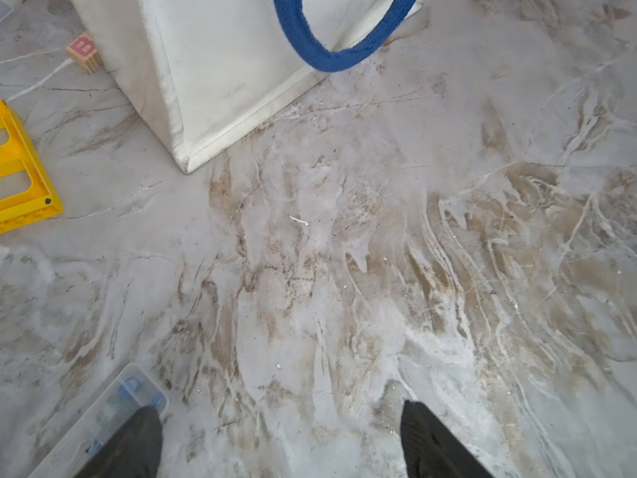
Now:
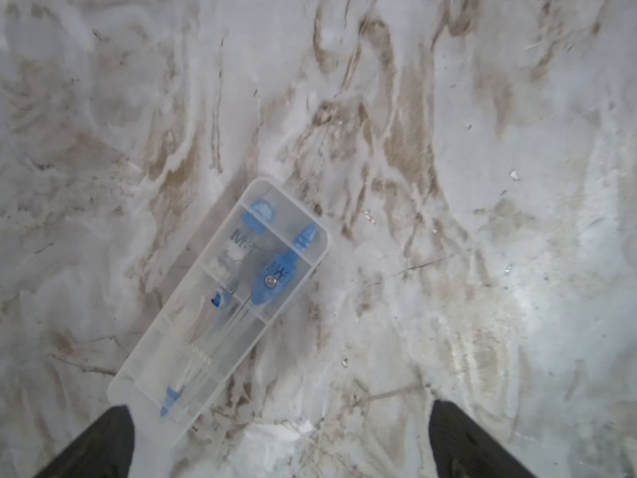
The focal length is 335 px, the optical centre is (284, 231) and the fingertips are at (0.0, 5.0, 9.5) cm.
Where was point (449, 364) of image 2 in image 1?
out of view
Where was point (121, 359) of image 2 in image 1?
out of view
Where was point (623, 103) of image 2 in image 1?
[326, 330]
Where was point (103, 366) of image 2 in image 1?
out of view
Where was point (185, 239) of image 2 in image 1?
[78, 404]
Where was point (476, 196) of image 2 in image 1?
[259, 378]
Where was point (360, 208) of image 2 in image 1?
[194, 384]
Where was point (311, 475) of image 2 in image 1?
out of view
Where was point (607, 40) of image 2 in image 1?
[316, 300]
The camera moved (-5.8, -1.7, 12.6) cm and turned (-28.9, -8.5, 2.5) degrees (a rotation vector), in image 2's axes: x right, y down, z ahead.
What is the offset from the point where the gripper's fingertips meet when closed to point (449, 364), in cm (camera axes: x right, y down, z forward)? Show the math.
Match in image 1: out of view, so can't triangulate
Depth by eye: about 14.9 cm
Right of the camera: about 7.4 cm
Down from the camera: about 5.5 cm
Offset = (right, down, depth) - fingertips = (7.4, 5.5, 14.9) - (0.0, 5.0, 9.5) = (7.4, 0.5, 5.4) cm
Would the fingertips close on that exact spot? no
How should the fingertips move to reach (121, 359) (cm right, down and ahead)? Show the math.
Match in image 1: out of view, so can't triangulate
Depth by eye: about 17.4 cm
Right of the camera: about -8.4 cm
Down from the camera: about 6.2 cm
Offset = (right, down, depth) - fingertips = (-8.4, 6.2, 17.4) - (0.0, 5.0, 9.5) = (-8.4, 1.2, 7.9) cm
Would the fingertips close on that exact spot? no
